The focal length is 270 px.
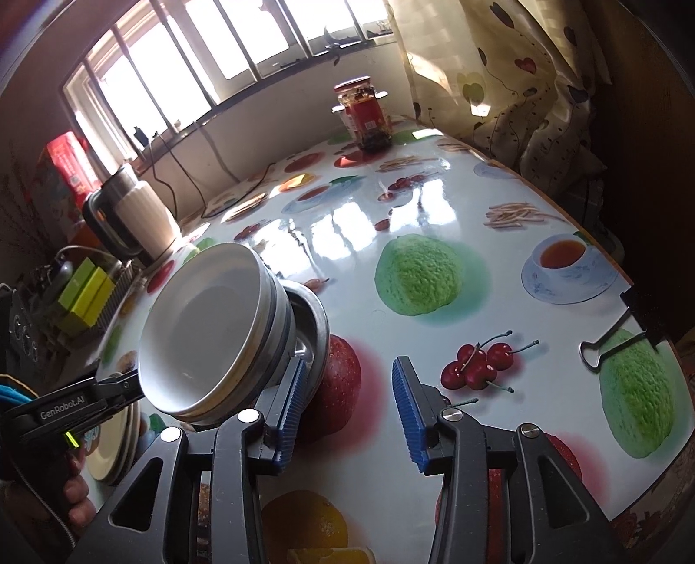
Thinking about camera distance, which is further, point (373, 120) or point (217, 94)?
point (217, 94)

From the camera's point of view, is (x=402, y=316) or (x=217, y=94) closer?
(x=402, y=316)

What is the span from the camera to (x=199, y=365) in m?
0.142

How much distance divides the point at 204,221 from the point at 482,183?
1.807 ft

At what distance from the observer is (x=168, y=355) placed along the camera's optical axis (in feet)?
0.471

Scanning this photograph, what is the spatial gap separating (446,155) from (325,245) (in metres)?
0.222

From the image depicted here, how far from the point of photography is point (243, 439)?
0.065m

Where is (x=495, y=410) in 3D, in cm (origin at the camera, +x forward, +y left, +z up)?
(12.4, -8.4, -6.5)

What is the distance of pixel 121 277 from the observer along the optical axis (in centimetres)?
50.8

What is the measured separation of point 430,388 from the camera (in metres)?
0.092

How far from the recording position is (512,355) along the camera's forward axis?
0.459 feet

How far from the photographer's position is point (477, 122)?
1.381ft

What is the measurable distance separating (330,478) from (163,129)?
86.5 centimetres

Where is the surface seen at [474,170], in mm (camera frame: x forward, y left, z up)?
(273, -155, 152)

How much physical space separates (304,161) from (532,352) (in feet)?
1.803

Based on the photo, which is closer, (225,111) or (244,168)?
(225,111)

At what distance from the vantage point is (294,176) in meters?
0.476
